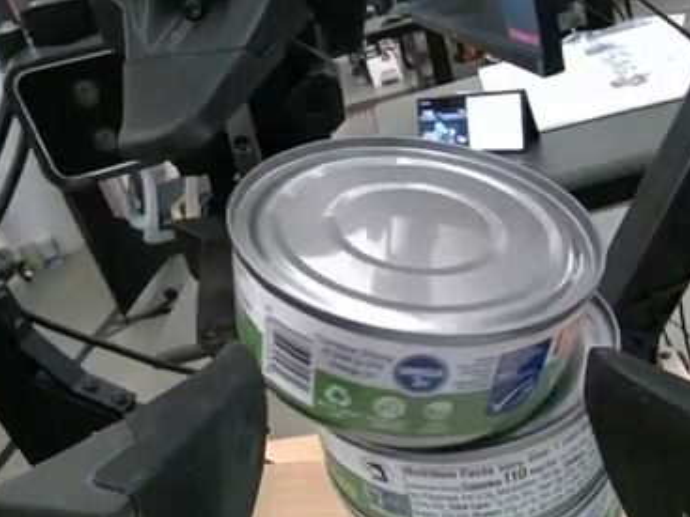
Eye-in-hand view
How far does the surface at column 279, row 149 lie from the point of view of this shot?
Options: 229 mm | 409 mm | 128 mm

229 mm

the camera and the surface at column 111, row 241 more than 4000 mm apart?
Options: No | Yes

No

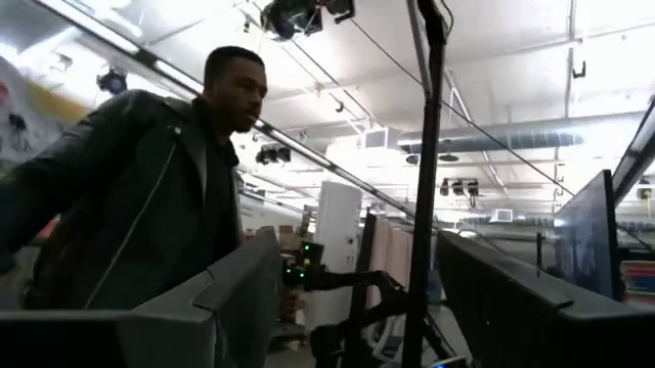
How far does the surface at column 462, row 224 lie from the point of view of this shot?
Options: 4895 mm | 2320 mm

4895 mm

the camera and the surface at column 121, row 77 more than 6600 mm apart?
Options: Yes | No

No

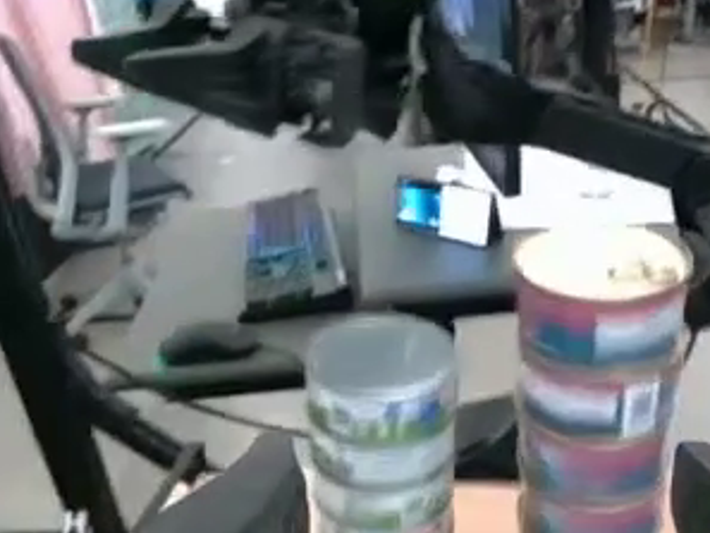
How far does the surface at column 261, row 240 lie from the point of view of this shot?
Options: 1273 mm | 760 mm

1273 mm

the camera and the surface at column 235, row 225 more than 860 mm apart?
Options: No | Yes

Yes

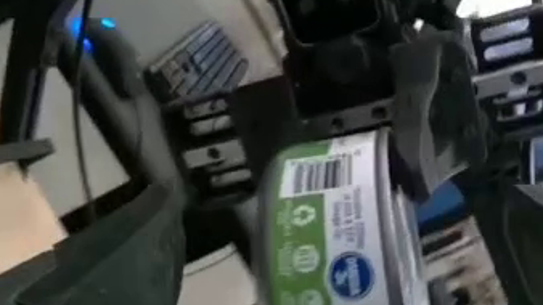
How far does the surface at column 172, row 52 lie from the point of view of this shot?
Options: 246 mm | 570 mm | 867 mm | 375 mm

867 mm

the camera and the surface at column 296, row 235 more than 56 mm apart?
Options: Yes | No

Yes

